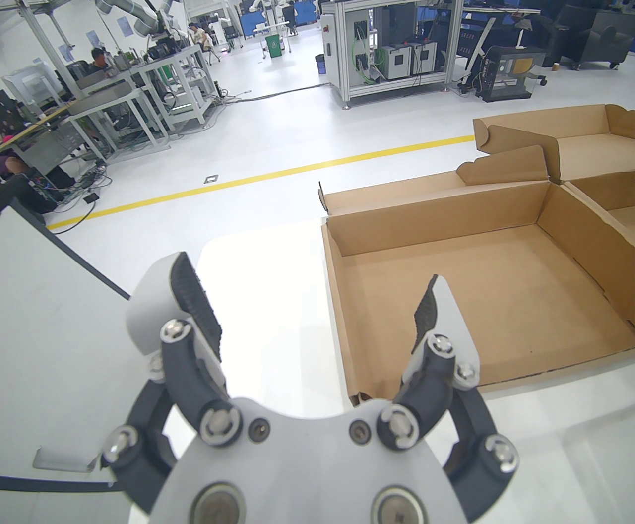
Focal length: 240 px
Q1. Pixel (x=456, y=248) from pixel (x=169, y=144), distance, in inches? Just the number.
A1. 146.7

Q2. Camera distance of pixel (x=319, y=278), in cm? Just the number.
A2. 35.6

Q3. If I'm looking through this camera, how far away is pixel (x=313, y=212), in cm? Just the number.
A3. 159.0

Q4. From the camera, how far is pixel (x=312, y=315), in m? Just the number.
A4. 0.316

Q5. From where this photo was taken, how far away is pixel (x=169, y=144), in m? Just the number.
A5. 3.023

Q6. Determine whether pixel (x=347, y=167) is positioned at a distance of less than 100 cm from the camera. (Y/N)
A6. N.

